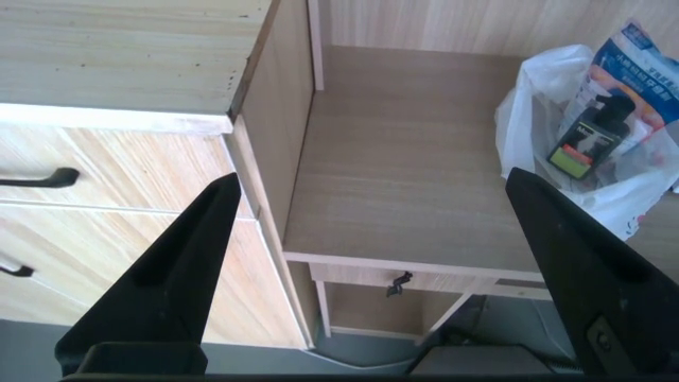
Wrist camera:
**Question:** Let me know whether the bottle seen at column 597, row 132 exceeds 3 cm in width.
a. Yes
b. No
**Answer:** a.

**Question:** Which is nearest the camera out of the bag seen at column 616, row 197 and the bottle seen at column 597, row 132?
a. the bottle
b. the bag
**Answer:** b.

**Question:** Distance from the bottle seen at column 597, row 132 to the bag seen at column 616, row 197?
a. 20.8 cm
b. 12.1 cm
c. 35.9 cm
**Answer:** b.

